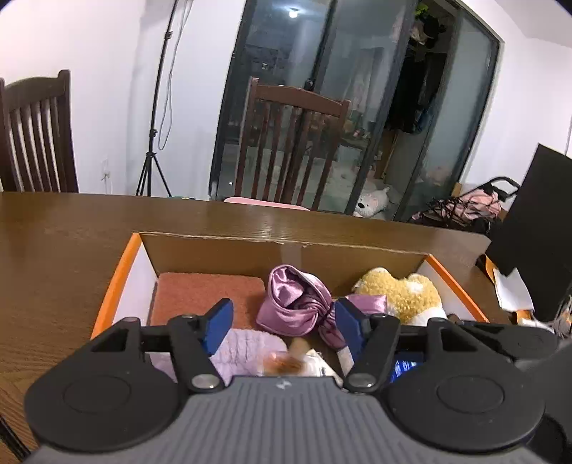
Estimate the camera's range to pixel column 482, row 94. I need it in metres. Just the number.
1.760
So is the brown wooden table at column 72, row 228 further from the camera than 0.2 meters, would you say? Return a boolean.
True
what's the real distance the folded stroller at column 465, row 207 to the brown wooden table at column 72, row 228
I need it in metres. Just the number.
2.207
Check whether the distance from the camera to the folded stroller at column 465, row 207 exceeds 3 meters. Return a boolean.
False
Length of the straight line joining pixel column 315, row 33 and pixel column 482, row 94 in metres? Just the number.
1.743
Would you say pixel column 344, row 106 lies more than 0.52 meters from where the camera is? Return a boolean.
True
